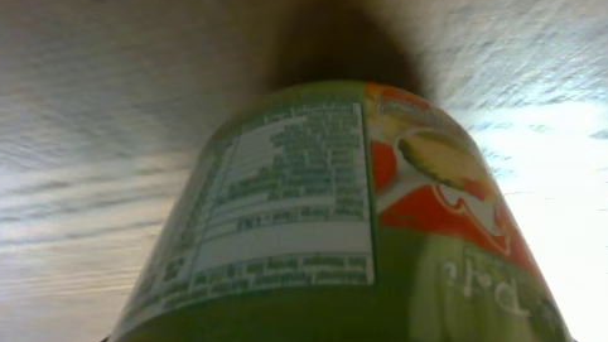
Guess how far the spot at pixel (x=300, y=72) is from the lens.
~0.095 m
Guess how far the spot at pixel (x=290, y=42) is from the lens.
~0.091 m
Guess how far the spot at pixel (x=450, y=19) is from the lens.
~0.084 m
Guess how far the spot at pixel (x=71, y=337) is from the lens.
~0.180 m
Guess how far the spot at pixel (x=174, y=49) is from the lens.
~0.095 m
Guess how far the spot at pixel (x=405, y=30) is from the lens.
~0.087 m
